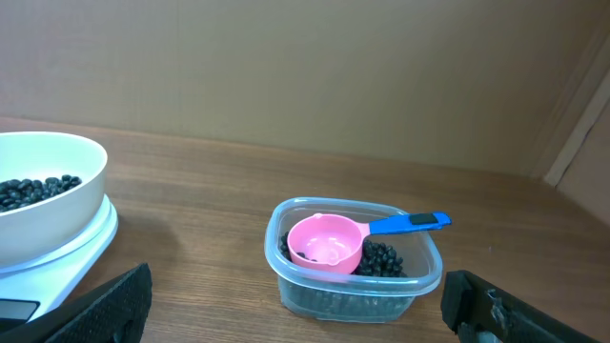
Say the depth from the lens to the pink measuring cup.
approximately 32.0 cm

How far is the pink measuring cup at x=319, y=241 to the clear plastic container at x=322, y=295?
approximately 6.6 cm

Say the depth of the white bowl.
approximately 24.2 cm

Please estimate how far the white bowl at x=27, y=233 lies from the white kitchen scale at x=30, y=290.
approximately 5.3 cm

